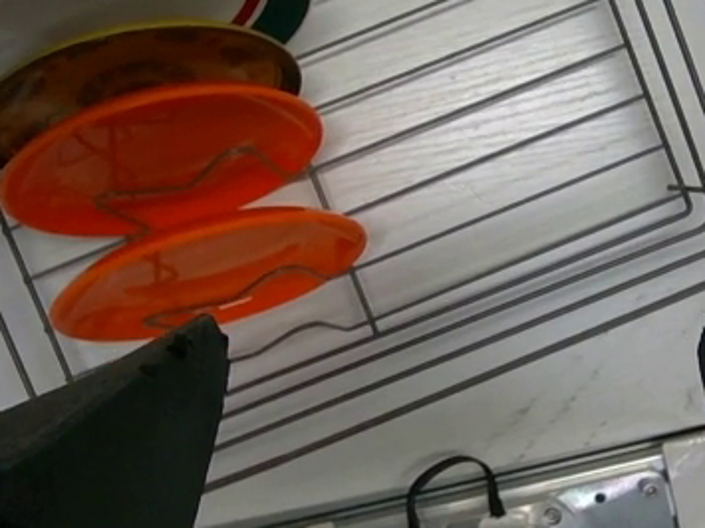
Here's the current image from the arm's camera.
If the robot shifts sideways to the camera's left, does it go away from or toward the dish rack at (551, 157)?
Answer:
away from
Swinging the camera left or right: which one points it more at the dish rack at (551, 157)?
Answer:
right
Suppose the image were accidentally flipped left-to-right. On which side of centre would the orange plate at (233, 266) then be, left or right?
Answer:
right
